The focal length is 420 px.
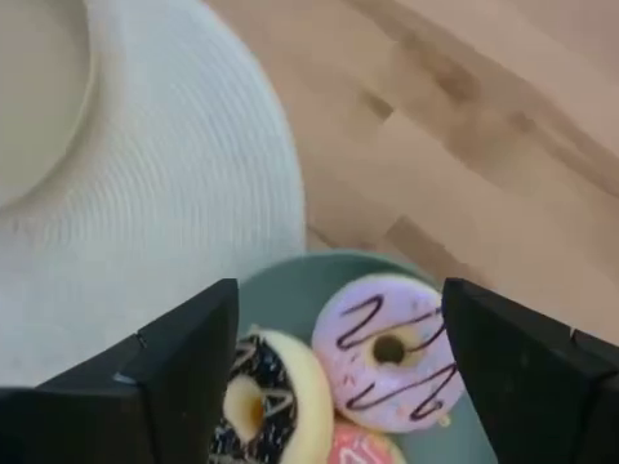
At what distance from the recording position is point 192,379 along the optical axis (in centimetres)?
7.3

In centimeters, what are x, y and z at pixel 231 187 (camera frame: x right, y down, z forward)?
(-4.8, -2.7, 25.8)

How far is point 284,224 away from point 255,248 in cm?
2.2

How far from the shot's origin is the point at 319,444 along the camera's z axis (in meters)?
0.188

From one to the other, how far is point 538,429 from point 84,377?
0.246 feet

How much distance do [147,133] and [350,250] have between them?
0.484ft

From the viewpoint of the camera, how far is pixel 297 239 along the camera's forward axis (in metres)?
0.252

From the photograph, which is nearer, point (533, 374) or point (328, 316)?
point (533, 374)

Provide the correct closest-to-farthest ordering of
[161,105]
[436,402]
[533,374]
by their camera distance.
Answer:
[533,374]
[436,402]
[161,105]

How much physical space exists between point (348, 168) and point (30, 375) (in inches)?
9.60

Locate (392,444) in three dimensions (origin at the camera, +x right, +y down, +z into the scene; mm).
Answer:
(45, 114, 224)

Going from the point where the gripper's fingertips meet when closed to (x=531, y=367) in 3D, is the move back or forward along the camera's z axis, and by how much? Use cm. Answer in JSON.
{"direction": "back", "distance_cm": 3.4}

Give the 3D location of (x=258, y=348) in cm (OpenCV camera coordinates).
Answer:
(-2.6, 5.8, 21.1)

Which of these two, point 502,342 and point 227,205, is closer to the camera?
point 502,342

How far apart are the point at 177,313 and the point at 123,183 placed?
0.210m

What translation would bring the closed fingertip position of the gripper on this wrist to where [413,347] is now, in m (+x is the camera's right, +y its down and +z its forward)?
(0.042, 0.040, 0.104)

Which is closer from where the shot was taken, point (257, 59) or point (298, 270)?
point (298, 270)

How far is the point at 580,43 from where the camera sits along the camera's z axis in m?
0.239

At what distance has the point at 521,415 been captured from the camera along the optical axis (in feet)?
0.255

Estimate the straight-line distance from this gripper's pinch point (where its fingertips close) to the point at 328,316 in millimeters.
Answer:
114

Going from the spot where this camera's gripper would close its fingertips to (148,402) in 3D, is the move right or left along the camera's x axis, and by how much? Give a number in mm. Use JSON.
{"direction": "left", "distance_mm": 33}

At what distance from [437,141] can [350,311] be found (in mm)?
113

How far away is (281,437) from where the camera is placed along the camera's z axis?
18.8 centimetres

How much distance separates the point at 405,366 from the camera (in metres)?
0.212

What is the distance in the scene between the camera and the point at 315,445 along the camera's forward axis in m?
0.187

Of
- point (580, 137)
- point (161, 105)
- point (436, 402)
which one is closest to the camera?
point (436, 402)

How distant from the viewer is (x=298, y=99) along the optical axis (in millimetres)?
256
